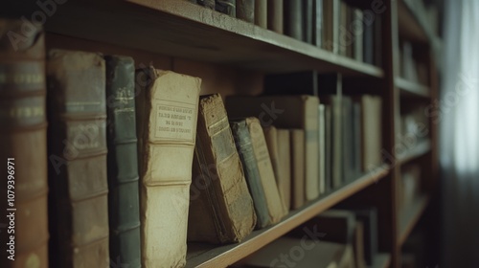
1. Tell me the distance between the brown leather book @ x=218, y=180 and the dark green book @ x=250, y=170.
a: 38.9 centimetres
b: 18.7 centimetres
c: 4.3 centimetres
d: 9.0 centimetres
d
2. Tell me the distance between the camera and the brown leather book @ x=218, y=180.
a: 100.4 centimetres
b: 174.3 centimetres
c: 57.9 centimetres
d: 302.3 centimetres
a
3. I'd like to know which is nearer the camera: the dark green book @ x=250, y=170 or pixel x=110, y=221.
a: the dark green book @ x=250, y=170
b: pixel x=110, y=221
b
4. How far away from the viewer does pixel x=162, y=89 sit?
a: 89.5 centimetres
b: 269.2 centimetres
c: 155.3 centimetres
a
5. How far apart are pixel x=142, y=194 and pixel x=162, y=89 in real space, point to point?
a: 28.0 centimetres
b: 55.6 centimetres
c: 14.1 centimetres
c
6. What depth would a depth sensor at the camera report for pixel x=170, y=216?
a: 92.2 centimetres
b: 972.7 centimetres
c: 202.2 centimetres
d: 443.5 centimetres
a
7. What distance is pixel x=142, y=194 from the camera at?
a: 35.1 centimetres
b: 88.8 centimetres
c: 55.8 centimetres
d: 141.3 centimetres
b
